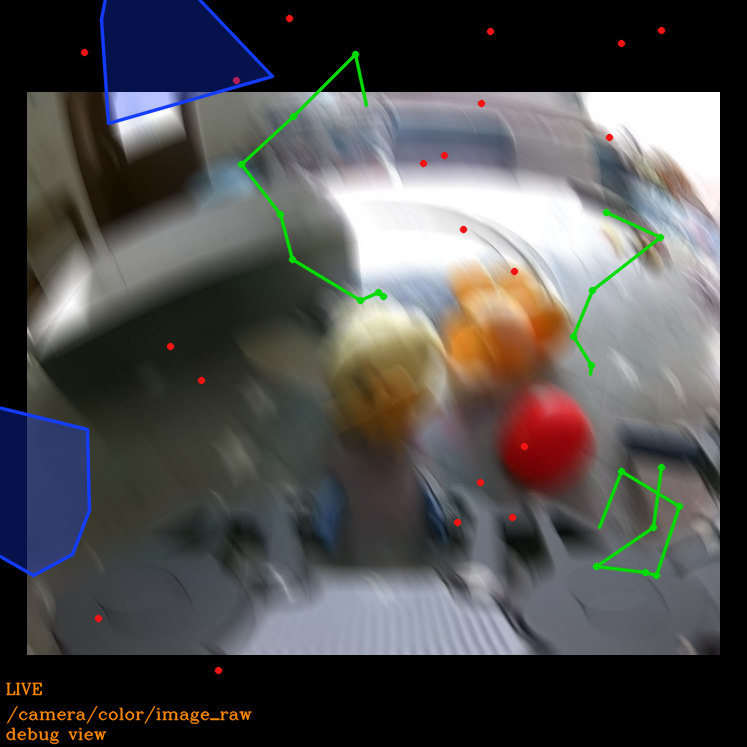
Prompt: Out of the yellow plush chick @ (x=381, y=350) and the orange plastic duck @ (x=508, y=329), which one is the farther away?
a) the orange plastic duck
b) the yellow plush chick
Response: a

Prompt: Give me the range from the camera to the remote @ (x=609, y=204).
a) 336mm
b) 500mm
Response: b

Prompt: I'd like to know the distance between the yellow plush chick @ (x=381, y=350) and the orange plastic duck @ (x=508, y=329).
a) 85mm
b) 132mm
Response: a

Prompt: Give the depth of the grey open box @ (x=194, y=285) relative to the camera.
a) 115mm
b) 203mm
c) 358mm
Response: b

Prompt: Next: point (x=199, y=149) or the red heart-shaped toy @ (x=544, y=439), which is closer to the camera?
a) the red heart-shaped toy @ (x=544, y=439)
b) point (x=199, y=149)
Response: a

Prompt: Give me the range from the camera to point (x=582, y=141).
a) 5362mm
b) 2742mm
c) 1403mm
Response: c

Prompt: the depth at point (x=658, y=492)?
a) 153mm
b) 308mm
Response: a

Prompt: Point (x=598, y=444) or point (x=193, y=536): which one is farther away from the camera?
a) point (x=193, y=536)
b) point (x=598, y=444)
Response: b

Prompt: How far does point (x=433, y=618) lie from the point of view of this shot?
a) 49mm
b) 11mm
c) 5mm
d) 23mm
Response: a

